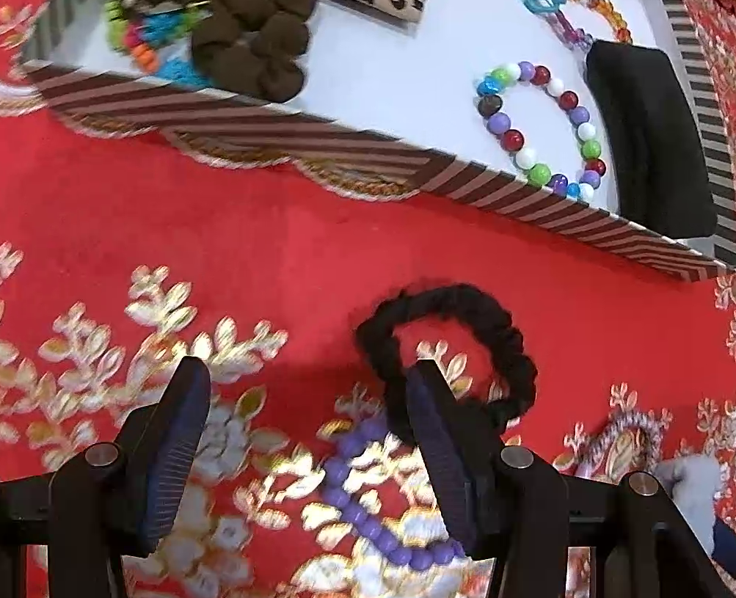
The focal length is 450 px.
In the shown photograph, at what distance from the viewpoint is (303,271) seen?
0.157 meters

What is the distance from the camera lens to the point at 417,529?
0.158 m

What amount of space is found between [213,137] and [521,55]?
155 millimetres

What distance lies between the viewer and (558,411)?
0.179m

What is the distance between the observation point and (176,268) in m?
0.145

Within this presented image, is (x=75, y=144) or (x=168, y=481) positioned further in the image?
(x=75, y=144)

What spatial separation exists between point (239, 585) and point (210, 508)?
0.113ft

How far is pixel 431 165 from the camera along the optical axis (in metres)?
0.143

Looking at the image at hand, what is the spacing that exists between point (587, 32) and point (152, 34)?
236mm

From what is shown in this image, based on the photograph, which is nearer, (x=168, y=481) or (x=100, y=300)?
(x=168, y=481)

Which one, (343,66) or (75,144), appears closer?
(75,144)

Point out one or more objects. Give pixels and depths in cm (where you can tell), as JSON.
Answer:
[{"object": "purple bead bracelet", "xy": [356, 514]}, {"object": "striped box", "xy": [238, 127], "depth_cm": 13.7}, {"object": "black scrunchie", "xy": [458, 304], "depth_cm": 16.2}, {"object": "brown flower scrunchie", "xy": [254, 17], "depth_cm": 13.1}]

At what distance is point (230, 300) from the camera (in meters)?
0.149

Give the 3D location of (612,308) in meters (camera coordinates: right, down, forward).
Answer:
(0.117, 0.006, 0.193)

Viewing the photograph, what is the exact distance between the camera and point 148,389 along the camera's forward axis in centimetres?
13.9

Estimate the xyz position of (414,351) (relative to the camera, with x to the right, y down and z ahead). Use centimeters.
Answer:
(1.7, 1.9, 16.4)

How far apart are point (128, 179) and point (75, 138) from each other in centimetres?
3.1

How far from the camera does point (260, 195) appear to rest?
0.511ft
